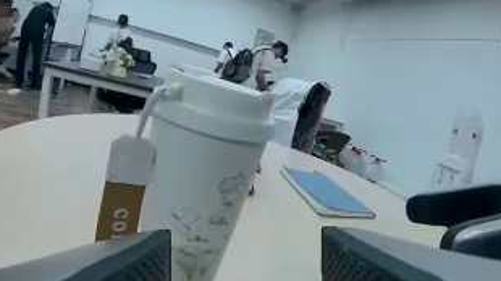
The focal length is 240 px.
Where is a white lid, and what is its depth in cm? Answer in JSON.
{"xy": [210, 105], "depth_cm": 13.0}
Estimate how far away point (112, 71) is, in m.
1.593
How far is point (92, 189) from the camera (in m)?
0.316
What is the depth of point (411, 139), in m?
2.723
